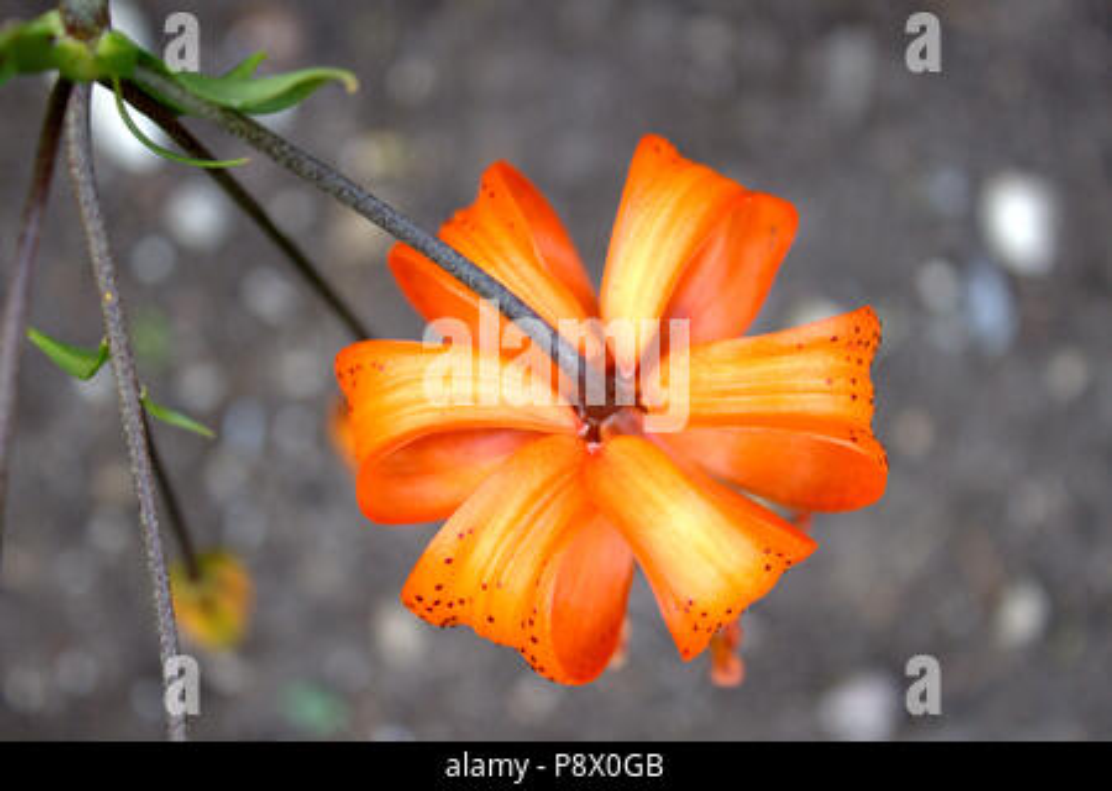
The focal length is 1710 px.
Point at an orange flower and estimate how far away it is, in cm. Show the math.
Location: (614, 473)
Edges: (371, 517), (871, 310)
Apparent span = √((871 − 371)² + (517 − 310)²) = 541 px
Physical span ≈ 7.0 cm
Depth = focal length × physical span ÷ apparent span = 1710 × 7.0 ÷ 541 = 22.1 cm
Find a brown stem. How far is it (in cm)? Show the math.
Location: (122, 381)
Edges: (77, 90), (181, 737)
Apparent span = √((181 − 77)² + (737 − 90)²) = 655 px
Physical span ≈ 8.2 cm
Depth = focal length × physical span ÷ apparent span = 1710 × 8.2 ÷ 655 = 21.4 cm
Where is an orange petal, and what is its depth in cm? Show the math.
Location: (530, 564)
Edges: (495, 473), (574, 683)
Apparent span = √((574 − 495)² + (683 − 473)²) = 224 px
Physical span ≈ 2.9 cm
Depth = focal length × physical span ÷ apparent span = 1710 × 2.9 ÷ 224 = 22.1 cm
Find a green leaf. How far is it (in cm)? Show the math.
Location: (260, 87)
Edges: (184, 87), (357, 82)
Apparent span = √((357 − 184)² + (87 − 82)²) = 173 px
Physical span ≈ 2.1 cm
Depth = focal length × physical span ÷ apparent span = 1710 × 2.1 ÷ 173 = 20.8 cm
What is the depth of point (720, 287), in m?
0.23
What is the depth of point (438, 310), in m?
0.23
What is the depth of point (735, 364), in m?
0.22
